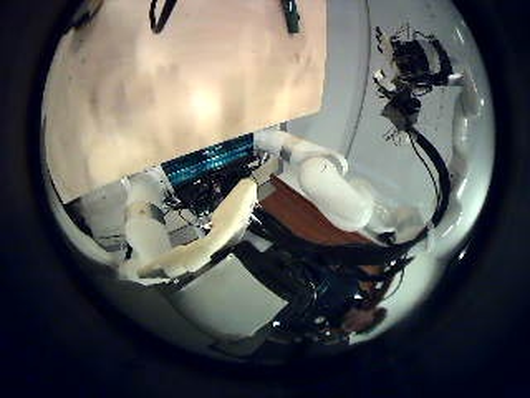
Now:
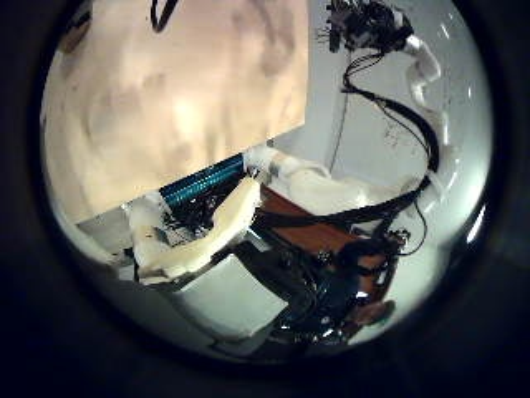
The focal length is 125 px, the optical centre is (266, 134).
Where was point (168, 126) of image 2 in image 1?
[174, 100]
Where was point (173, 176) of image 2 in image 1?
[177, 152]
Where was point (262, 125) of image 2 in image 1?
[275, 110]
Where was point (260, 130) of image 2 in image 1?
[273, 115]
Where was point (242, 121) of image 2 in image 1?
[253, 101]
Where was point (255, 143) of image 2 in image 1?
[267, 126]
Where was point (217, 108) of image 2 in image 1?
[227, 85]
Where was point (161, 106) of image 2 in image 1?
[168, 79]
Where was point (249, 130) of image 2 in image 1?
[260, 111]
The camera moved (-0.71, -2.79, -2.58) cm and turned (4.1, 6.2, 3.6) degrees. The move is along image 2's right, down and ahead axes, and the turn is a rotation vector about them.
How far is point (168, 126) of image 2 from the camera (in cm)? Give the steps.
In image 1: (174, 100)
Lens distortion: too large to triangulate
Depth by eye ≈ 23.8 cm
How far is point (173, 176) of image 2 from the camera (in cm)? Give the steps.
In image 1: (177, 152)
Lens distortion: too large to triangulate
Depth by eye ≈ 26.7 cm
